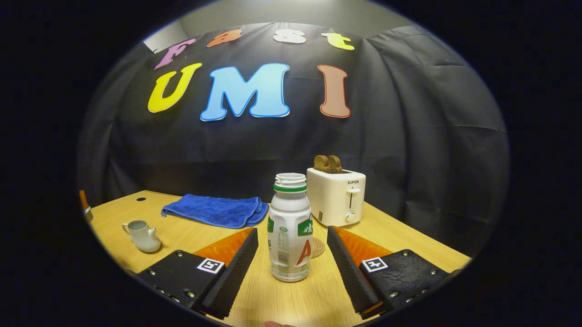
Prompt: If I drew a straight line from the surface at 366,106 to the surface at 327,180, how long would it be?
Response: 20.5 inches.

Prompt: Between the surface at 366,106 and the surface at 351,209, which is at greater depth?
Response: The surface at 366,106.

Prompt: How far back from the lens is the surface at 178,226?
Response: 10.9 inches.

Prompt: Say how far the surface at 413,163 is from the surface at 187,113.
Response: 39.0 inches.

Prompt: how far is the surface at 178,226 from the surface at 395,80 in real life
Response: 44.7 inches.

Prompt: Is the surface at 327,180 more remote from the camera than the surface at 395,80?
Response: No.

